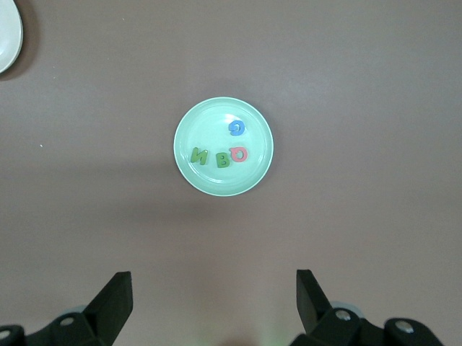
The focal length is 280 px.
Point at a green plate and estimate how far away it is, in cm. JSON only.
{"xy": [224, 137], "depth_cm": 57.2}
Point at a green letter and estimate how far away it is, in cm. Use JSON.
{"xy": [196, 155], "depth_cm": 57.7}
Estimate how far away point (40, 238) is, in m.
0.627
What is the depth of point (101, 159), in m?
0.590
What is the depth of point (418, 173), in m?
0.578
